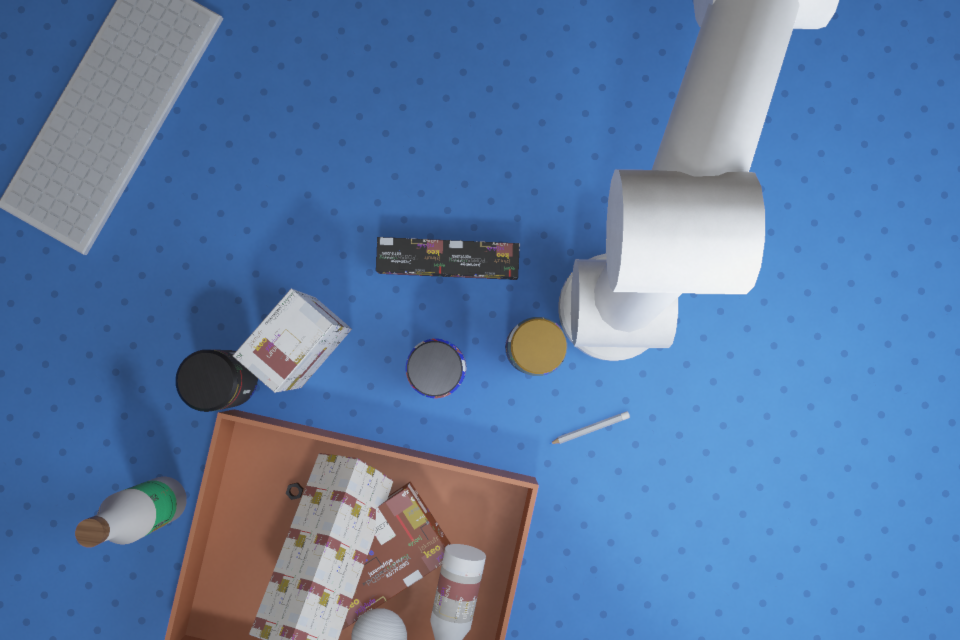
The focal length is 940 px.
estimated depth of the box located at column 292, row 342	1.07 m
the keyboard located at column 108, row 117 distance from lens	1.22 m
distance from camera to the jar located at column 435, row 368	1.11 m
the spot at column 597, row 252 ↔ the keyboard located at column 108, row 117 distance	0.66 m
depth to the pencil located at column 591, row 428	1.21 m
